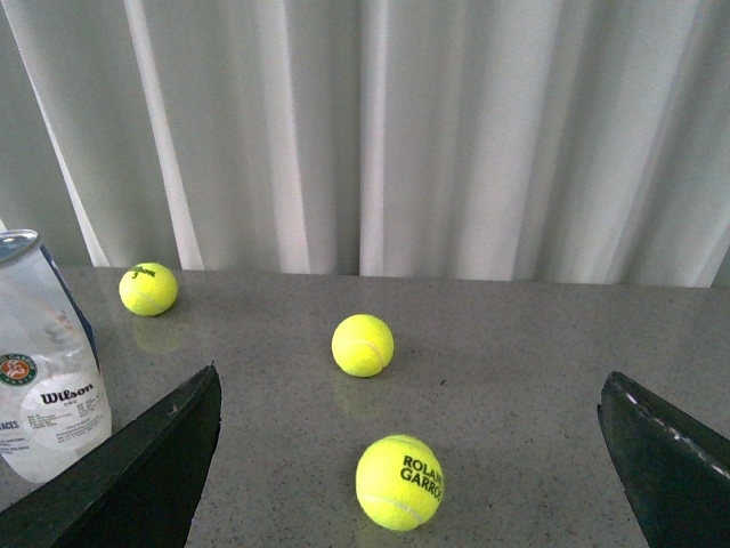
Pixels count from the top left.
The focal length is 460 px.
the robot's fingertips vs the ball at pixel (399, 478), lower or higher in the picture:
higher
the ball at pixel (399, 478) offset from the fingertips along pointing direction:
132mm
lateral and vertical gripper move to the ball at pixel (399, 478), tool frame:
right: 16mm, down: 215mm
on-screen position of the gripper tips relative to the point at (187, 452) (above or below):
above
